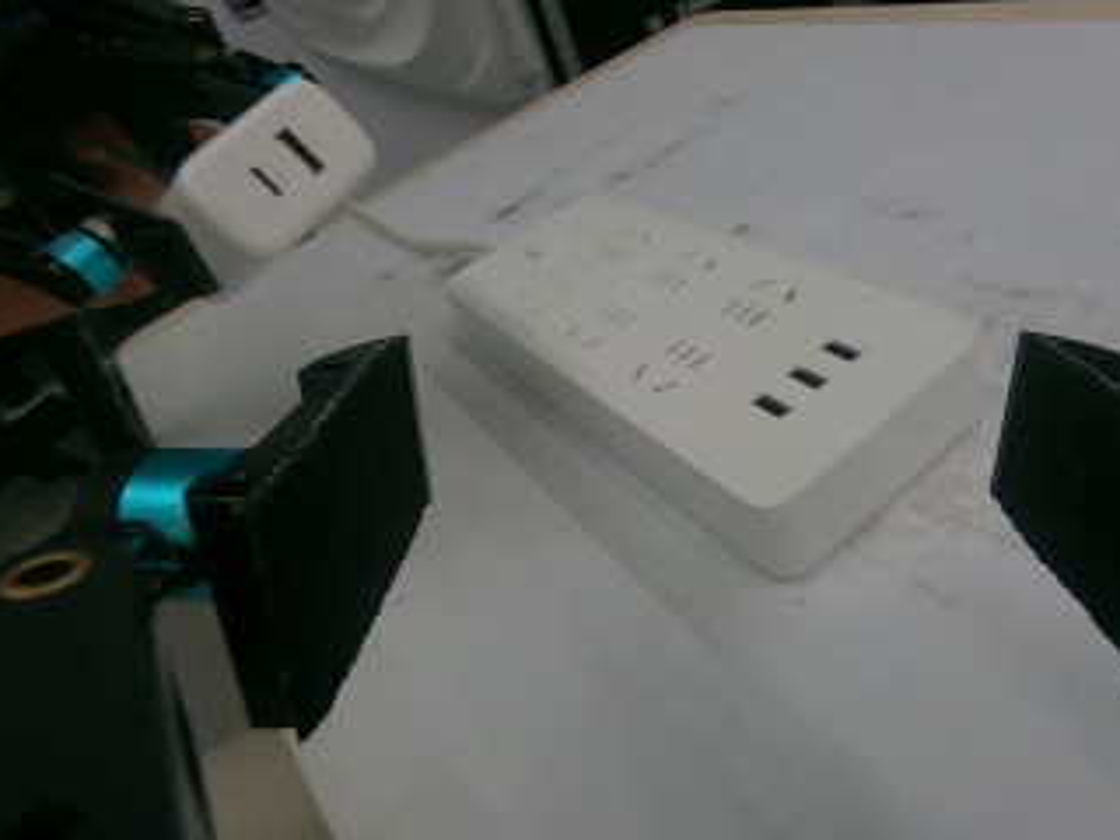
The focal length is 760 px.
Turn the image a quarter turn counterclockwise. Which of the power strip or the white plug adapter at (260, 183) would then be further right? the power strip
From the camera's view, which side of the power strip faces away from the white plug adapter, right or left, so a sideways reach there won't hit the white plug adapter? right
If objects in the photo were listed from top to bottom, which of the power strip or the white plug adapter would come later? the power strip
If a robot misplaced the power strip onto the white plug adapter's location, which direction in the image fixes it, right or left? right
